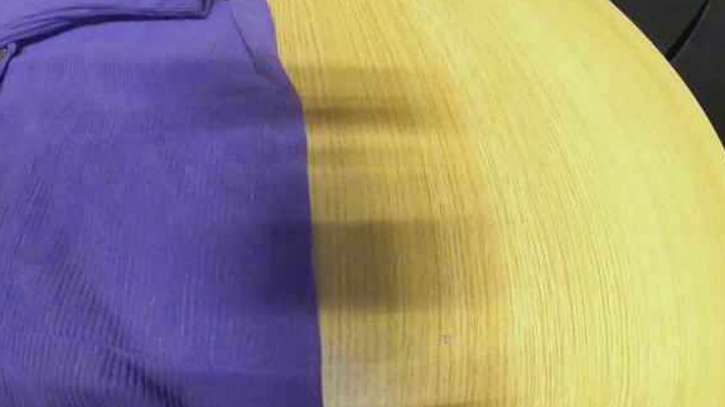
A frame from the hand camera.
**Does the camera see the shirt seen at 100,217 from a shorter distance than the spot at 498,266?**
yes

